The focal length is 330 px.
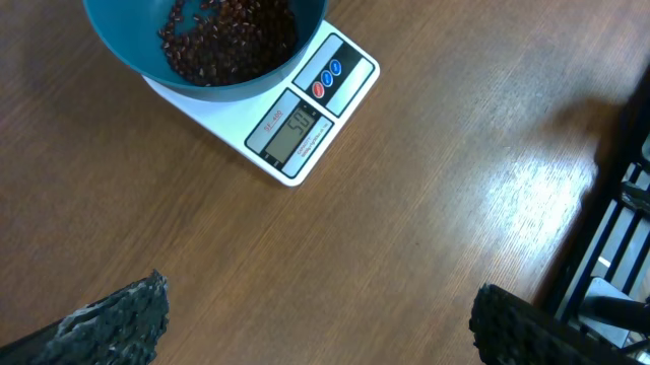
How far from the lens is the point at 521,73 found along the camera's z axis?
1.181 ft

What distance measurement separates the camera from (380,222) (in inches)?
12.44

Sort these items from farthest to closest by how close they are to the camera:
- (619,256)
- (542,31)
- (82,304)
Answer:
1. (542,31)
2. (619,256)
3. (82,304)

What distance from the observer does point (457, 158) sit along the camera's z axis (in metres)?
0.335

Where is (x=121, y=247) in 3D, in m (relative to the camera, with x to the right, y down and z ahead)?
(-0.181, 0.058, 0.290)

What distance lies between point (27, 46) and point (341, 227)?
13.68 inches

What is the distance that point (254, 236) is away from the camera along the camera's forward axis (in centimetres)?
30.3

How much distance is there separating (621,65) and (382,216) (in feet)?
1.100

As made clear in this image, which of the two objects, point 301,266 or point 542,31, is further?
point 542,31

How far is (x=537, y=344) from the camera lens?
0.072m

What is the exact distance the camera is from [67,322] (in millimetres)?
66

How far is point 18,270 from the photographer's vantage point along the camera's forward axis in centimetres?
28.0

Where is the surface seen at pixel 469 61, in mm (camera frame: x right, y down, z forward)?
(156, -132, 356)

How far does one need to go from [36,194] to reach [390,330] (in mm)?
342

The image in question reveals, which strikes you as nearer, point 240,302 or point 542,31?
point 240,302

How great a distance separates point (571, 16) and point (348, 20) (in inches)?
10.38

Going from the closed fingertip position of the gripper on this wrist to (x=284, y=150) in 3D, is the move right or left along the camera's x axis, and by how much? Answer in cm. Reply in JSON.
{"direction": "left", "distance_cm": 3.6}

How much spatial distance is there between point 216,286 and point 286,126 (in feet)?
0.515

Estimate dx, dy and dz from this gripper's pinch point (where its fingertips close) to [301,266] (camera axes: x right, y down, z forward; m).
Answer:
(-0.021, 0.042, 0.207)

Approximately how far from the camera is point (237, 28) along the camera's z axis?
0.289 m

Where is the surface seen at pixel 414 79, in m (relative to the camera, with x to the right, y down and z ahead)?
(0.094, -0.109, 0.346)

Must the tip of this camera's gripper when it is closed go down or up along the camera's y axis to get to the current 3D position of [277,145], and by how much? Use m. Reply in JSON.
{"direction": "up", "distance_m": 0.068}

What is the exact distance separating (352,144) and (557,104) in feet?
0.766

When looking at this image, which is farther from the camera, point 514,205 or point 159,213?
point 514,205

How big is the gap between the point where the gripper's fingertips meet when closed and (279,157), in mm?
216

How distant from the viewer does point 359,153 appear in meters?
0.326

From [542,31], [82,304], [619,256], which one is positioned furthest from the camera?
[542,31]
